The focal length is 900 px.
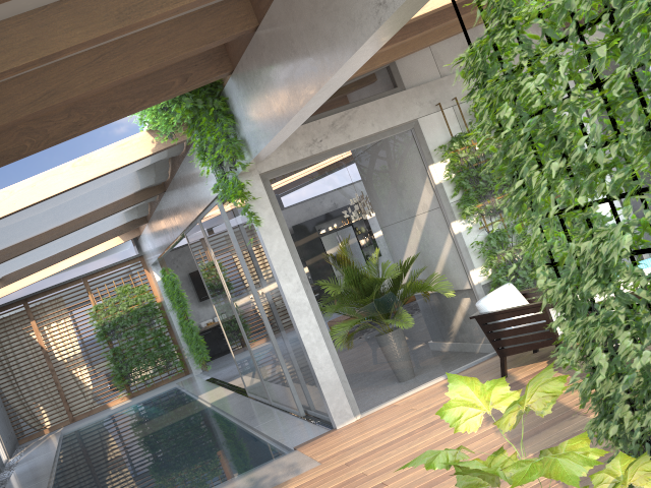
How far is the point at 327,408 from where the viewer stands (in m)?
9.06

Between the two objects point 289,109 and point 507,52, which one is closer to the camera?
point 507,52

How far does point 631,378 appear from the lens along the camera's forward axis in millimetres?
3520

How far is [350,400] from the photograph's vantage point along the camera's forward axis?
9057 millimetres

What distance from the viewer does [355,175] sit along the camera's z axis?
9.34 m

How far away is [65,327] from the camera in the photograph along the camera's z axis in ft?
70.5

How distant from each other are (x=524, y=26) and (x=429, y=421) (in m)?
4.97

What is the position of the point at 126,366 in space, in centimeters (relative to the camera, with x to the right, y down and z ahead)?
(-466, 288, 2153)

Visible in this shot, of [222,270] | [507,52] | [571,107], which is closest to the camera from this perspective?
[571,107]

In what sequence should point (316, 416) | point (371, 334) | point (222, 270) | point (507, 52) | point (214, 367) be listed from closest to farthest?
point (507, 52), point (371, 334), point (316, 416), point (222, 270), point (214, 367)

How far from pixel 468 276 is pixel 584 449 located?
799 centimetres

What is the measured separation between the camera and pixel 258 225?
28.0 ft

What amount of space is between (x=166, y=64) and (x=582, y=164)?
392 centimetres

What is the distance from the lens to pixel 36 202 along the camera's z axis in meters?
9.73

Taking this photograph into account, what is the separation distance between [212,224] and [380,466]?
204 inches

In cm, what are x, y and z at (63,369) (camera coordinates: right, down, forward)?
(-619, 298, 2180)

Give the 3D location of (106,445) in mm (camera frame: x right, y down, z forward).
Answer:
(-3668, 3389, 15382)

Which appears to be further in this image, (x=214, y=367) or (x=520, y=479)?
(x=214, y=367)

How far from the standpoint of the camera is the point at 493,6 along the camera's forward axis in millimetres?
3597

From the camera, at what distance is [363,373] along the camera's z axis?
9163 millimetres

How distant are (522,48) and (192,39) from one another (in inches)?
134

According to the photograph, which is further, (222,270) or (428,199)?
(222,270)

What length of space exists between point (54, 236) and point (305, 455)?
22.8ft
